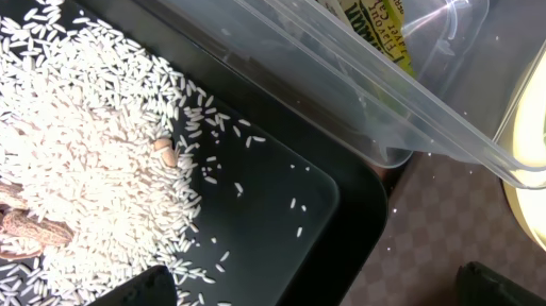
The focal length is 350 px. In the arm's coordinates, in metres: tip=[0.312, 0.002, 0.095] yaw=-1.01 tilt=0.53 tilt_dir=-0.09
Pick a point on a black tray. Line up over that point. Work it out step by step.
Black tray: at (290, 198)
Spot straight below the gripper: (249, 212)
Offset right in the picture ≈ 0.023 m
Offset up in the picture ≈ 0.008 m
Picture right, in the arm's axes = (cos(yaw), sin(yaw)) = (cos(-1.01), sin(-1.01)) = (0.532, -0.847)
Picture up, in the arm's axes = (-sin(yaw), cos(yaw)) = (0.847, 0.532)
Move = offset right × picture right + offset up × picture up = 0.023 × (0.532, -0.847) + 0.008 × (0.847, 0.532) = (0.019, -0.015) m
Target = tip + move = (0.312, 0.002) + (0.019, -0.015) = (0.331, -0.013) m
Length of the move = √(0.019² + (-0.015)²) = 0.024 m
Already lined up (within 0.02 m)? 0.024 ≥ 0.02, so no
